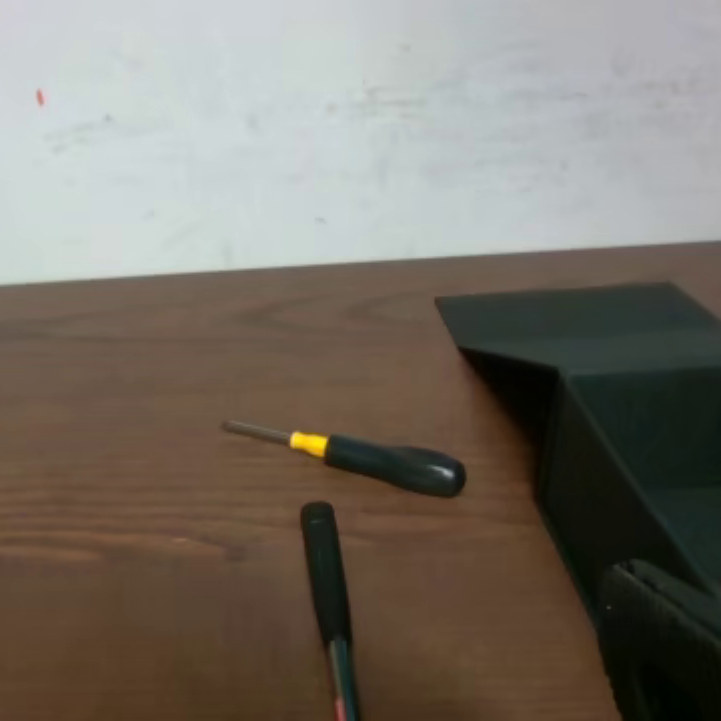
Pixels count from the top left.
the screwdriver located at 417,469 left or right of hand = right
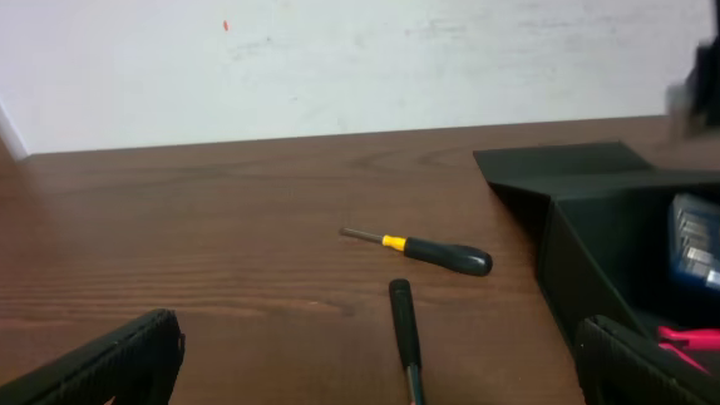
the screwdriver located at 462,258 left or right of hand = right
